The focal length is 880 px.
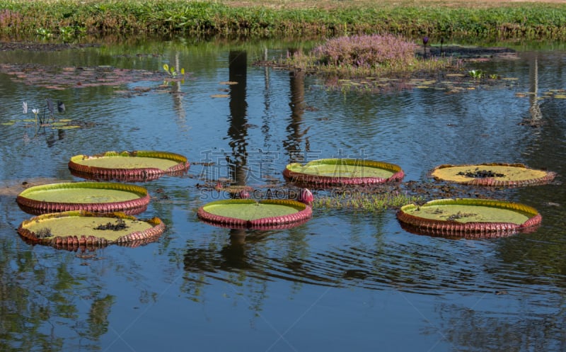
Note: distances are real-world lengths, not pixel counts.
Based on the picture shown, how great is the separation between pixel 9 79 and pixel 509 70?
13.7 m

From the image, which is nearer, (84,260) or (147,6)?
(84,260)

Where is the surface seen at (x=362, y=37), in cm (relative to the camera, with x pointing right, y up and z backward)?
(226, 392, -2505)

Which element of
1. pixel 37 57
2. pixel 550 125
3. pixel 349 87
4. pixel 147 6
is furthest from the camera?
pixel 147 6

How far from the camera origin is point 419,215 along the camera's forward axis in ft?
34.5

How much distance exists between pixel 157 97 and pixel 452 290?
12.8m

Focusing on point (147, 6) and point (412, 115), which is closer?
point (412, 115)

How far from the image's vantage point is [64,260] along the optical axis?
924 centimetres

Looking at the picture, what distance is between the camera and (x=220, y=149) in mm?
14773

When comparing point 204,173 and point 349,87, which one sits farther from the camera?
point 349,87

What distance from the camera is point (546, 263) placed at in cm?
909

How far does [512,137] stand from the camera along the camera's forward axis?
51.2 ft

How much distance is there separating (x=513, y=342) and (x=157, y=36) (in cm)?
3089

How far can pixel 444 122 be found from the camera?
17.0 meters

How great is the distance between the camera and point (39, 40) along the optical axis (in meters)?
34.2

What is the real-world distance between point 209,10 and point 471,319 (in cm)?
3304

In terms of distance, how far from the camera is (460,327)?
754cm

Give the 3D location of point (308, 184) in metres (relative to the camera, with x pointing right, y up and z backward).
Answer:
(0.35, -0.12, -12.34)

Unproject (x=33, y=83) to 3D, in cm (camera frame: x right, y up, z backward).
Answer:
(-622, 231, -2200)

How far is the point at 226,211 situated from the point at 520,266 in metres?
3.61

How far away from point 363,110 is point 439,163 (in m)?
5.00

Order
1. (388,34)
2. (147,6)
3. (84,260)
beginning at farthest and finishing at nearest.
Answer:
(147,6), (388,34), (84,260)

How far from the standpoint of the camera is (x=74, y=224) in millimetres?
10188
